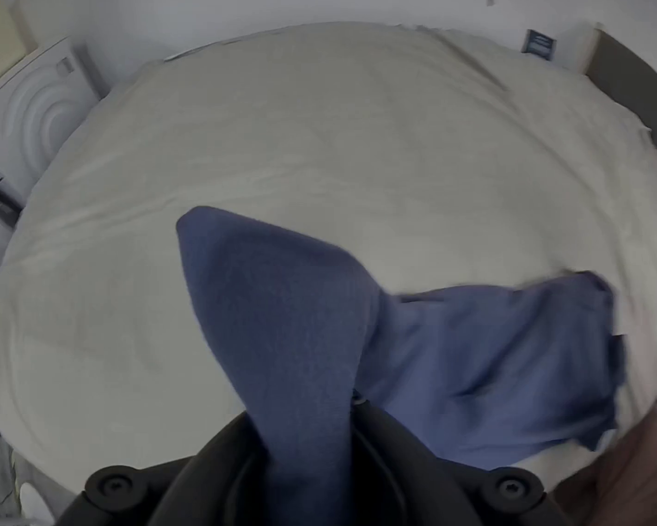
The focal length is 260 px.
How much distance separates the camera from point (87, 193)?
332 millimeters
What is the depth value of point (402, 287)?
230 millimeters
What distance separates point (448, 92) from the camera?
380 millimeters
